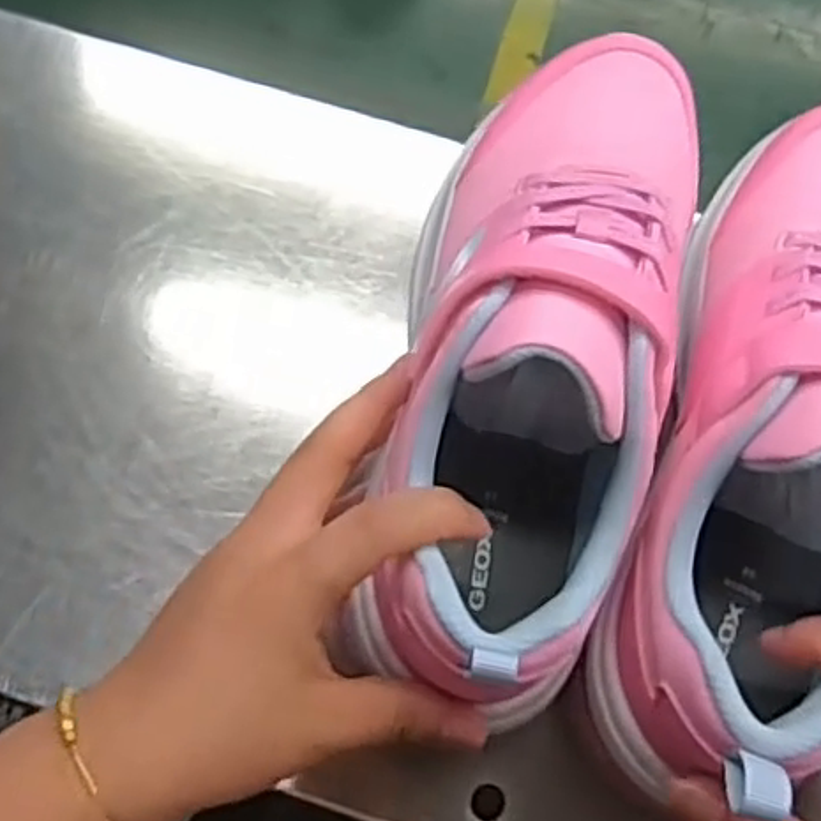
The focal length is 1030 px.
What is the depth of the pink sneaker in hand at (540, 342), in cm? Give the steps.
Endpoints: (615, 33), (452, 698)
Real span: about 23.1 cm
Span in pixels = sqrt((615 - 452)^2 + (698 - 33)^2) = 685 px
Depth = focal length * real span / span in pixels = 1030 * 23.1 / 685 = 34.7 cm
